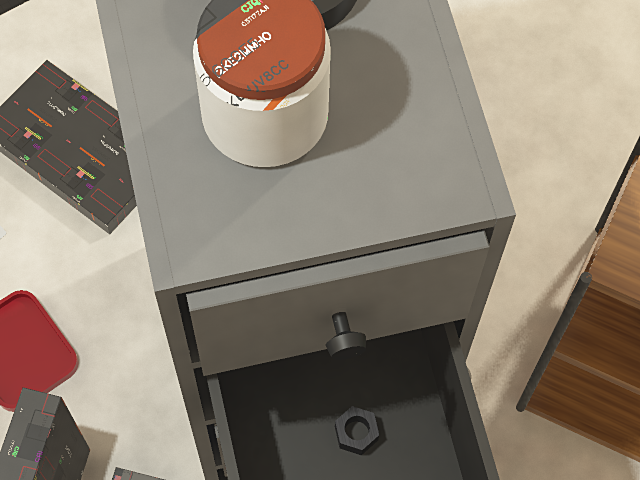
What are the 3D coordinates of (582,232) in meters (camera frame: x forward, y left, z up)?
(1.535, -0.292, 0.008)

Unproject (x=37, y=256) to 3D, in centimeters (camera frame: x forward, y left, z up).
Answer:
(151.6, 31.1, -1.8)

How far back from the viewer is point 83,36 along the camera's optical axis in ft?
5.343

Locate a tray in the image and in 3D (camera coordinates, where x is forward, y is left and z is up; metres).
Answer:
(30, 349), at (1.470, 0.309, -0.117)

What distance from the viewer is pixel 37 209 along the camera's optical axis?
1539 mm

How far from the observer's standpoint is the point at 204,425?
1134 mm

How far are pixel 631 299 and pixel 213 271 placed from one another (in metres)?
0.410

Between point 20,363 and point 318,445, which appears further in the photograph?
point 20,363

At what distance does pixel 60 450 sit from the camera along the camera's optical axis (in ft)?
4.269

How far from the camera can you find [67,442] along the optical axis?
132.2 centimetres

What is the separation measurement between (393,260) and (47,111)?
0.784 meters

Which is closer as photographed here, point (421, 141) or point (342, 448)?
point (421, 141)

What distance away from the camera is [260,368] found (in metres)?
1.140

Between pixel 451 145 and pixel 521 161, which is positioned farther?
pixel 521 161

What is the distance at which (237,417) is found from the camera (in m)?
1.123

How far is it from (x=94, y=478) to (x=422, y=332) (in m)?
0.448

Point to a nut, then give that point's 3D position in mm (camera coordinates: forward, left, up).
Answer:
(356, 417), at (1112, -29, -143)

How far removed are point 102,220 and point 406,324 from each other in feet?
1.989

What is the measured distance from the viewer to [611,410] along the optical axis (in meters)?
1.438
